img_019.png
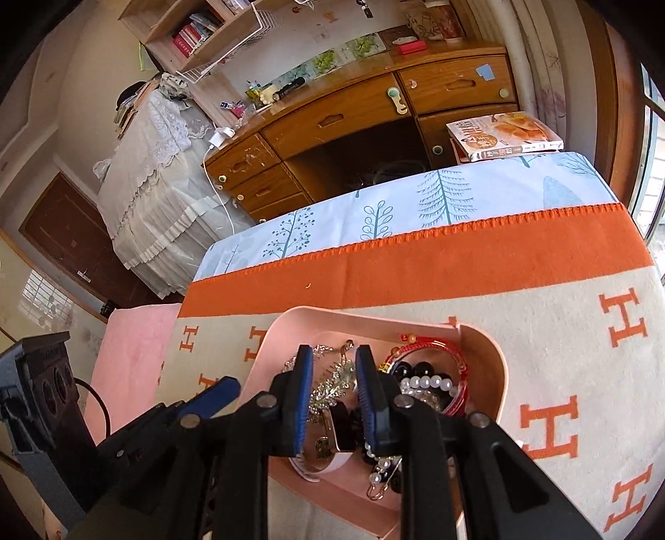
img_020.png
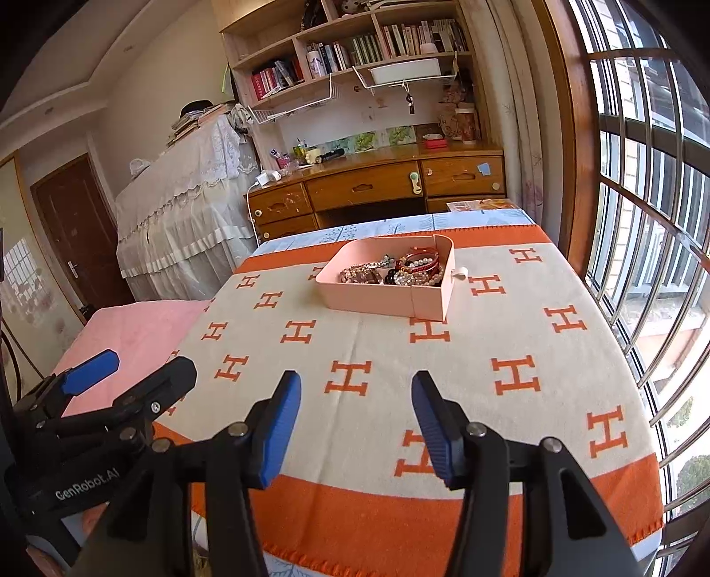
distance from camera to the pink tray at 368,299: 34.0 centimetres
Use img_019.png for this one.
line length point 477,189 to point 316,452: 29.2 centimetres
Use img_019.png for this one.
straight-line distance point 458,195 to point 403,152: 74.2 centimetres
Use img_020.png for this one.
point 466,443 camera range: 7.0 centimetres
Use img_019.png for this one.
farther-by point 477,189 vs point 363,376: 13.1 centimetres
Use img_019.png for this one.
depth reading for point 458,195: 23.7 centimetres
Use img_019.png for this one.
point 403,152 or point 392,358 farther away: Point 403,152
